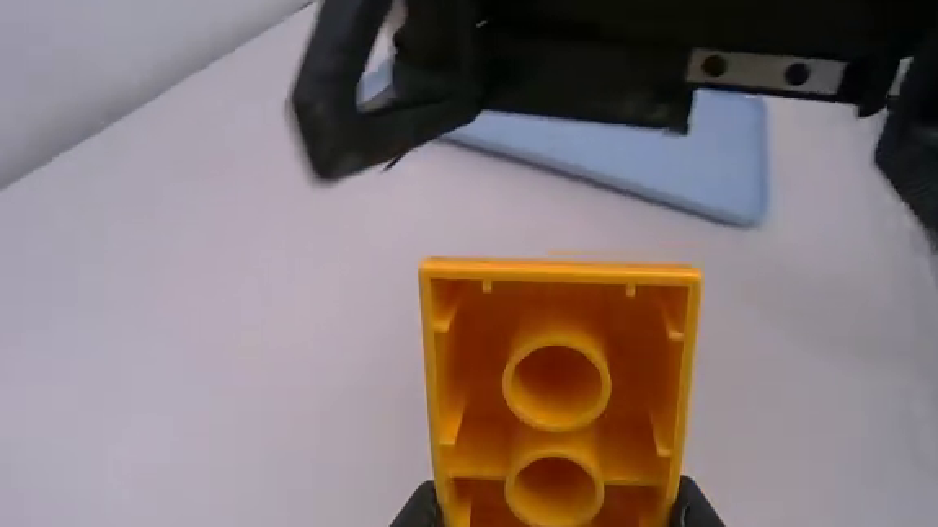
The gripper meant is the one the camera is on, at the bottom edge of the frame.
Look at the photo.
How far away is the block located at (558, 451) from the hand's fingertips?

approx. 0.8 inches

